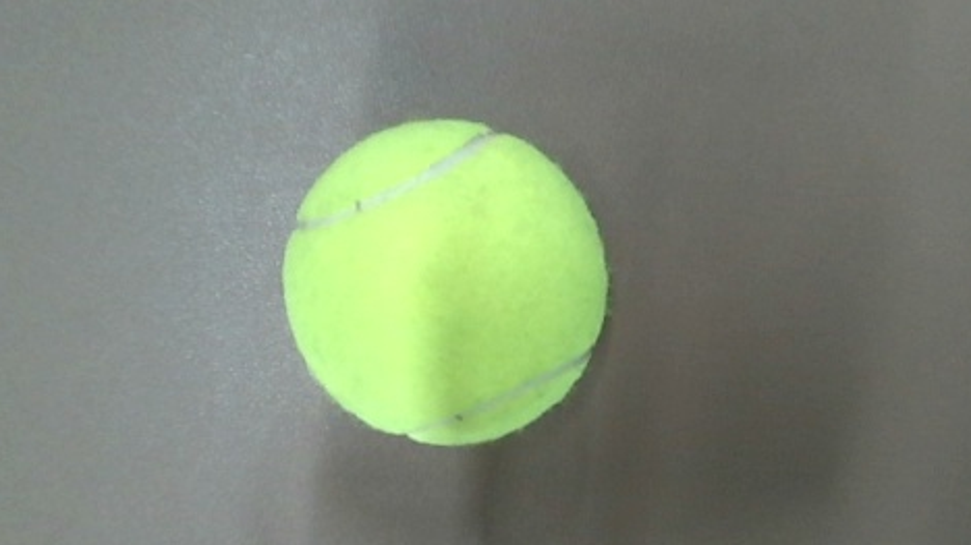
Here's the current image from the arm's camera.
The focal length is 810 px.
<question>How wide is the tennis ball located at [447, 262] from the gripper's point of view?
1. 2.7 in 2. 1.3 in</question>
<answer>1</answer>
